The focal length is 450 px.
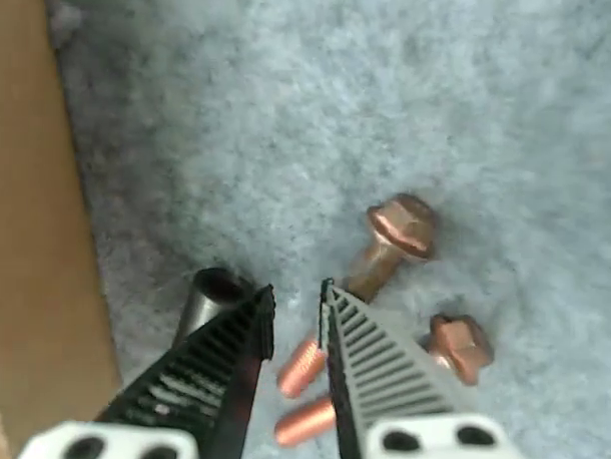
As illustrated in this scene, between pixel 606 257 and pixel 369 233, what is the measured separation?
61mm

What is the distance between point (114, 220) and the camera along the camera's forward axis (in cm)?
12.5

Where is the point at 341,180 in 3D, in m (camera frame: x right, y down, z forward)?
(0.009, -0.012, 0.116)

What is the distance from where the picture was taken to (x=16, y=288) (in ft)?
0.335

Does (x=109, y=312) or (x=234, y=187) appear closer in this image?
(x=234, y=187)

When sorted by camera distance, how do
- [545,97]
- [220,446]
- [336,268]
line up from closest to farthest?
[220,446] → [545,97] → [336,268]

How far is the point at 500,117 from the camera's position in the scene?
0.352ft

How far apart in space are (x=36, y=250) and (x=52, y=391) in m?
0.038

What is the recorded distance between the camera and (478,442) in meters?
0.075

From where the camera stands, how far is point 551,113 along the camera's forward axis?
0.106 m

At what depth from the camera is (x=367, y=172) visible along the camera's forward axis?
115 mm

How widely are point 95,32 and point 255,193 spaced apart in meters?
0.054

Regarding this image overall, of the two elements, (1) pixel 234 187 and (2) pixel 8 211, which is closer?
(2) pixel 8 211

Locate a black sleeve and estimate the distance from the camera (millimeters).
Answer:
(212, 290), 123 millimeters

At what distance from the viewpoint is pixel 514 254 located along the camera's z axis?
120 mm

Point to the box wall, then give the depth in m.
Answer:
[30,238], 0.106 m

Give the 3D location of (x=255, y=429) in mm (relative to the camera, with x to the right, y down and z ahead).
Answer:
(-17, 66, 151)

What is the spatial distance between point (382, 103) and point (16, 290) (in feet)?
0.310

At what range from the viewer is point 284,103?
110 mm
